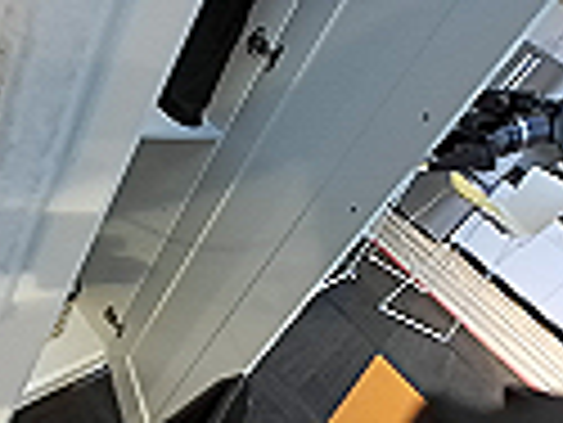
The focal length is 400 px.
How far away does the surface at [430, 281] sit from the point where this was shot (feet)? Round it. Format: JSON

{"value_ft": 9}

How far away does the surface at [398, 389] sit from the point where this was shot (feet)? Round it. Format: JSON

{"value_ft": 6}

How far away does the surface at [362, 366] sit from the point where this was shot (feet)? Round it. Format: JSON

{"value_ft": 6}

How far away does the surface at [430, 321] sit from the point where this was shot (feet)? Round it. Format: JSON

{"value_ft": 8}

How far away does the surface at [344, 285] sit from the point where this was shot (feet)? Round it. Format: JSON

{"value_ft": 8}

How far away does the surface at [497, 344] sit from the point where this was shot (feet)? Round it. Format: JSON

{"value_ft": 9}

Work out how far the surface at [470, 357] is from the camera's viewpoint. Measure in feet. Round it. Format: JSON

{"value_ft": 8}

